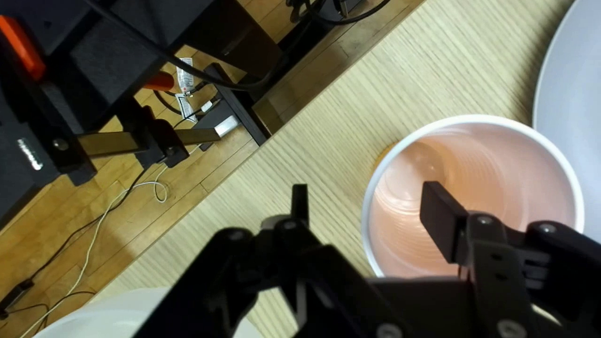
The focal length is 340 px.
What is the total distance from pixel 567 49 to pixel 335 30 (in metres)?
0.785

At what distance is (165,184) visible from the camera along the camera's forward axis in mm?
1136

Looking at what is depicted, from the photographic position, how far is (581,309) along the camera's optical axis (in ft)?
0.346

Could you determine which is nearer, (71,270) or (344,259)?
(344,259)

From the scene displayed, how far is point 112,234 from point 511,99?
125.9cm

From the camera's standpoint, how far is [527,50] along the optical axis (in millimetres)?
248

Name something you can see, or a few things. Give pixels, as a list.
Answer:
- orange cup [497,169]

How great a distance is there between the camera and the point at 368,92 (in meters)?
0.262

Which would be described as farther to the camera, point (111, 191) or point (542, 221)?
point (111, 191)

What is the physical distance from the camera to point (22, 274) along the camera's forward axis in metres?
1.240

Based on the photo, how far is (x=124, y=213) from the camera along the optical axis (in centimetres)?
116.6

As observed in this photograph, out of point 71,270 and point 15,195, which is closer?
point 15,195

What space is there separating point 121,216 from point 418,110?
1165mm

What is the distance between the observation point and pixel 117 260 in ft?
3.916

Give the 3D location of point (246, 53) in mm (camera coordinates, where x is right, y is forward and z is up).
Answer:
(-89, 546, 183)

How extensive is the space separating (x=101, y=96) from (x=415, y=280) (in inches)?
8.76

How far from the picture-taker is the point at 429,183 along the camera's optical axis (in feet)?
0.528

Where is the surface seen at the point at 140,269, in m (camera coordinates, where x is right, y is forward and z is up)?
(-0.141, 0.299, -0.088)
